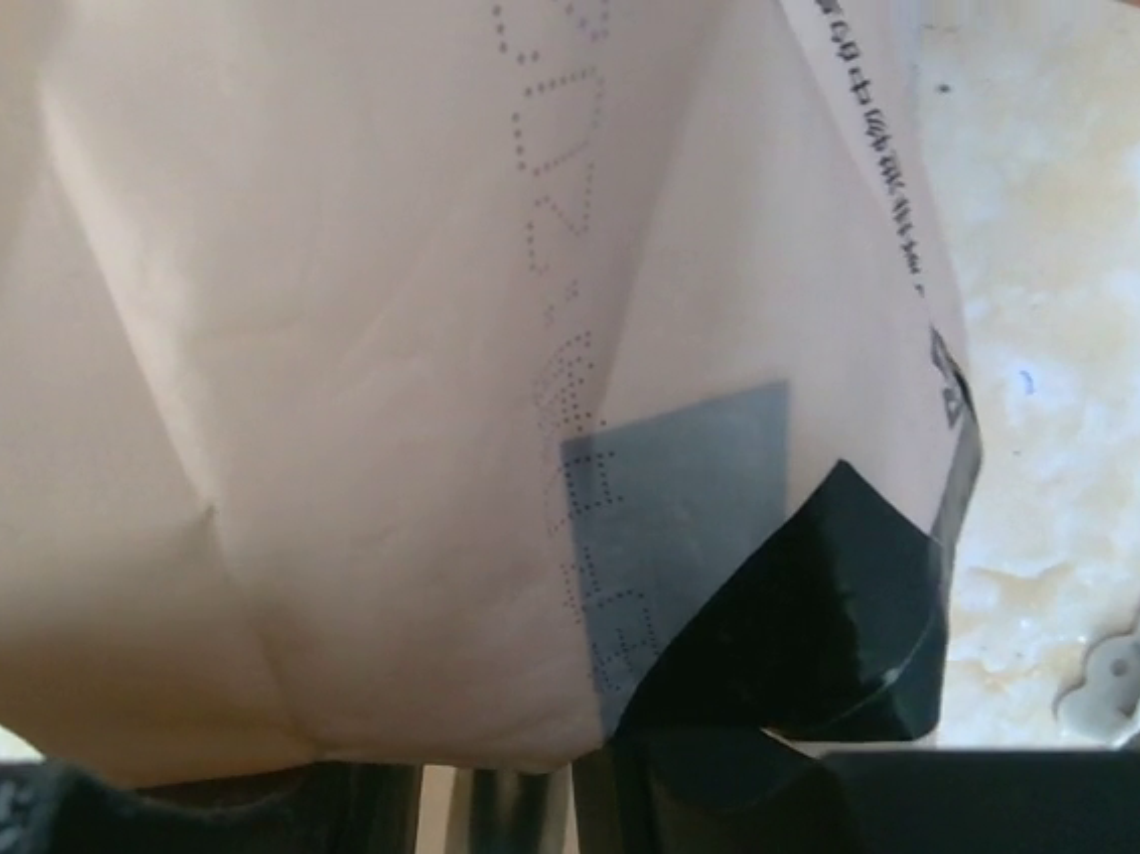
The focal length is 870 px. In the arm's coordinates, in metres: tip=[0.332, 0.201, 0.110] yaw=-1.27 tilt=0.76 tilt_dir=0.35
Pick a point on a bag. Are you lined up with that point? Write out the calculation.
Bag: at (345, 353)
Spot straight below the gripper: (503, 609)
Gap right in the picture ~ -0.008 m
Gap up in the picture ~ 0.039 m
Picture right, in the arm's axes = (cos(yaw), sin(yaw)) = (cos(-1.27), sin(-1.27)) = (0.296, -0.955)
Picture up, in the arm's axes = (-sin(yaw), cos(yaw)) = (0.955, 0.296)
Move = gap right * picture right + gap up * picture up = -0.008 * (0.296, -0.955) + 0.039 * (0.955, 0.296) = (0.035, 0.019) m
Goal = tip + move = (0.332, 0.201) + (0.035, 0.019) = (0.367, 0.220) m
Distance to move = sqrt(0.035**2 + 0.019**2) = 0.040 m
Lined up (within 0.02 m)? 0.040 >= 0.02, so no
